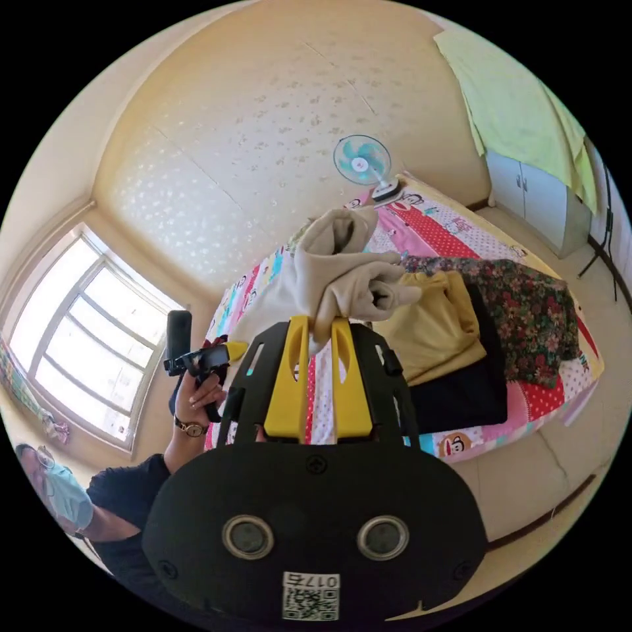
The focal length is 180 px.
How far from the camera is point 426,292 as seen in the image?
0.325 m

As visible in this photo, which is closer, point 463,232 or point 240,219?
point 463,232

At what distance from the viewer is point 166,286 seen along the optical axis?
1646 millimetres

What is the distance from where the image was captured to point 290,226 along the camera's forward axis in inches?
54.42

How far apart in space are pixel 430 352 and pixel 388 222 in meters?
0.730

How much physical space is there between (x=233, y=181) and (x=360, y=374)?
1598mm

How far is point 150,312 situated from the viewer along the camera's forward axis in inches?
62.32

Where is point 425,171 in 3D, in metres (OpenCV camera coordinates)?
(0.777, -1.075, 0.916)

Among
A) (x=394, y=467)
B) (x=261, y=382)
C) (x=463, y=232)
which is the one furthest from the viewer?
(x=463, y=232)

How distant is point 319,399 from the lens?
1.733 feet

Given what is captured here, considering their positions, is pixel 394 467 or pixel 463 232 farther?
pixel 463 232

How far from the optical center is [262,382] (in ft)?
0.245

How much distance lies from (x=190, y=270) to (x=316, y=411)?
6.658ft

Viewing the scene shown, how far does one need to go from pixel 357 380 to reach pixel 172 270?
2.387 metres

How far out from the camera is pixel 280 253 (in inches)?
56.75

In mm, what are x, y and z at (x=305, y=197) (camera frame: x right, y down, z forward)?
(-88, -925, 1194)

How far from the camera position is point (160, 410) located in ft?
4.233

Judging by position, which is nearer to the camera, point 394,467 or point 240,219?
point 394,467

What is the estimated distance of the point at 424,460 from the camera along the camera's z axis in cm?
4.2

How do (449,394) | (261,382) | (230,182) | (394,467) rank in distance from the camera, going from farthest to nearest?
(230,182) → (449,394) → (261,382) → (394,467)

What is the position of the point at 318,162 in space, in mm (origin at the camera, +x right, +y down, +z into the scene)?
(9, -1085, 979)

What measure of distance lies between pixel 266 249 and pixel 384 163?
3.845 ft

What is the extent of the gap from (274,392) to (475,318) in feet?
1.254
